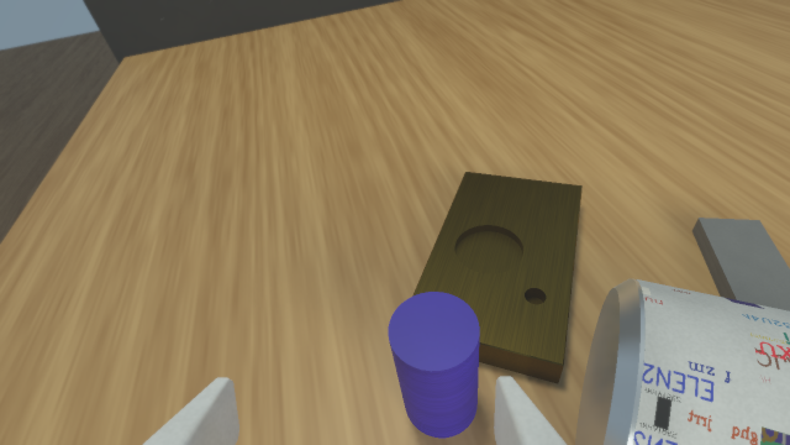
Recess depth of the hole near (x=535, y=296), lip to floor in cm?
0.7
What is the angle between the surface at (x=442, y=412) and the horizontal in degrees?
90
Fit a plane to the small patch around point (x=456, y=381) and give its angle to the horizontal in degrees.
90
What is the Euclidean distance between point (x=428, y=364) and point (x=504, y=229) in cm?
11.1
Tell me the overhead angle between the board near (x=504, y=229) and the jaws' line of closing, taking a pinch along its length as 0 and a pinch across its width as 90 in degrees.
69
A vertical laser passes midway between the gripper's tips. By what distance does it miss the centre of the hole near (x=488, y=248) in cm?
11.5
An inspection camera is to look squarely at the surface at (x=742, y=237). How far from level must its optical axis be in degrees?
90
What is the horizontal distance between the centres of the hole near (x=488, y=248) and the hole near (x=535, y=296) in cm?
3.5
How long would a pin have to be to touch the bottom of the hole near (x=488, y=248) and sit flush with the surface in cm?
0.5
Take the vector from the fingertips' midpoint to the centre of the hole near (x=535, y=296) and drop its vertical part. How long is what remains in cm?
9.7
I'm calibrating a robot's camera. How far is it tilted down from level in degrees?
42
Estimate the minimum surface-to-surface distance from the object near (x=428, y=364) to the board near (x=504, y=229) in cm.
0.6
